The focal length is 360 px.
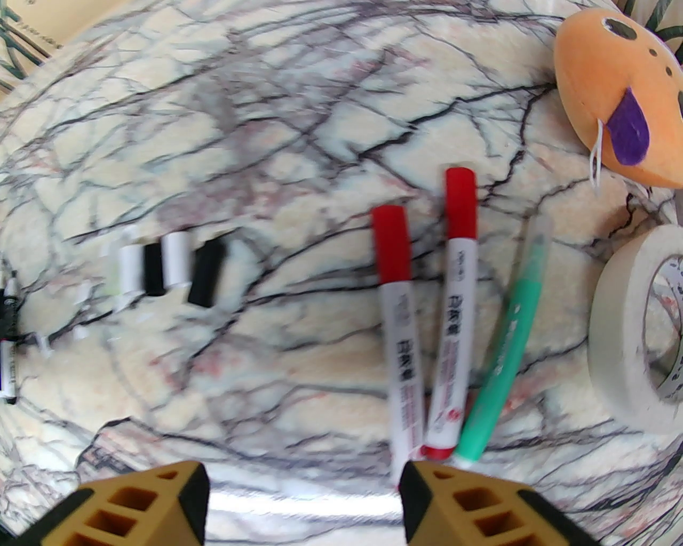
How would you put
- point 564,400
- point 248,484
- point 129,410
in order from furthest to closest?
point 129,410 > point 248,484 > point 564,400

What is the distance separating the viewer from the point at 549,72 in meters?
0.173

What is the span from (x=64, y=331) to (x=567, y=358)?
34.1 centimetres

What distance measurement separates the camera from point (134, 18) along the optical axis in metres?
0.300

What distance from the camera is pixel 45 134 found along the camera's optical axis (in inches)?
11.65

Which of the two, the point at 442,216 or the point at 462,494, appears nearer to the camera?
the point at 462,494

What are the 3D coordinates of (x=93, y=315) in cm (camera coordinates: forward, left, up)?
(22.5, 15.5, -2.9)

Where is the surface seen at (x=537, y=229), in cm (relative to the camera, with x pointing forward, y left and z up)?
(15.5, -11.9, 2.4)

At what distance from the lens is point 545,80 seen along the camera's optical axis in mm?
173

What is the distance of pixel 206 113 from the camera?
230mm

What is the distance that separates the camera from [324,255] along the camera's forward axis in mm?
190

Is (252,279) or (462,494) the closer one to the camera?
(462,494)

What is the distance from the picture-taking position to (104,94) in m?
0.274

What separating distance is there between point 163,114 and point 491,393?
28.6 centimetres

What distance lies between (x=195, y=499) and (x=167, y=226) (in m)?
0.181

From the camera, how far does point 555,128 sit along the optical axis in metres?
0.168

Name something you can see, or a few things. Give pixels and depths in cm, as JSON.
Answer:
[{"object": "green pen", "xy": [511, 348], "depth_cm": 14.6}]
